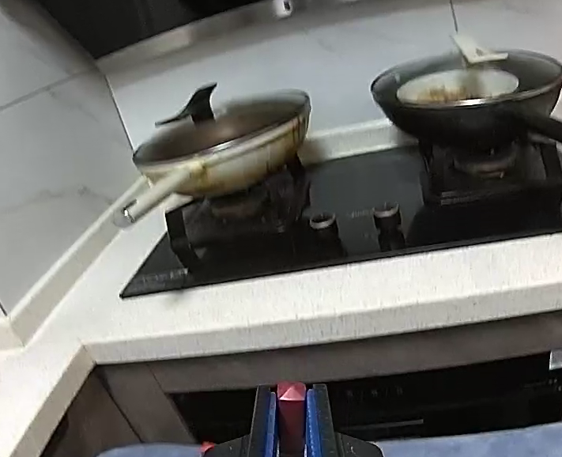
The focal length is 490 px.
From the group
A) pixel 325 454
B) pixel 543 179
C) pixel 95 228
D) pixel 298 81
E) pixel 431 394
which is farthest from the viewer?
pixel 298 81

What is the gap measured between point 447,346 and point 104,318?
0.498m

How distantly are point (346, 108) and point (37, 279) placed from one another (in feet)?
2.336

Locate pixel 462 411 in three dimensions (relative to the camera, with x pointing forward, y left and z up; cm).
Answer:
(62.3, -25.8, -25.4)

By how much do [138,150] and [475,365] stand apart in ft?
2.154

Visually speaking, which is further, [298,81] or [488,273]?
[298,81]

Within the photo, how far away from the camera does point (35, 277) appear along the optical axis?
2.536 ft

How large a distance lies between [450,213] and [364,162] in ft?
1.022

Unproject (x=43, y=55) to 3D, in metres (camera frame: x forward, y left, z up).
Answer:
(0.871, 0.478, 0.362)

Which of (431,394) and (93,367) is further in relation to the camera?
(93,367)

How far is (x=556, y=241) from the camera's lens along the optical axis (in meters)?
0.560

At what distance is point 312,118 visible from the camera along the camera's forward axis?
106.2cm

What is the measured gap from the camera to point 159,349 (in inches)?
25.07

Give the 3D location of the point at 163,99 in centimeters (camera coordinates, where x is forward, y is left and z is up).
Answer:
(109.8, 27.4, 30.6)

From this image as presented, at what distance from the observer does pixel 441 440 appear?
0.422 metres

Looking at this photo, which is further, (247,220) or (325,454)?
(247,220)

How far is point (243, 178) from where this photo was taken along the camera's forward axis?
758 millimetres

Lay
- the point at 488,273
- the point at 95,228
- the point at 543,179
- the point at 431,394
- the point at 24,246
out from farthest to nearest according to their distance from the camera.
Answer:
1. the point at 95,228
2. the point at 24,246
3. the point at 543,179
4. the point at 431,394
5. the point at 488,273

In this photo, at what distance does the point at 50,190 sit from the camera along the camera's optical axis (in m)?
0.856

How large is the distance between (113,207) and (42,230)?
0.238 meters

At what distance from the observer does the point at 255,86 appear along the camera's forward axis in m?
1.051

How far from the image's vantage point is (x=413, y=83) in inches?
32.22

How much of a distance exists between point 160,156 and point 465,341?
538mm
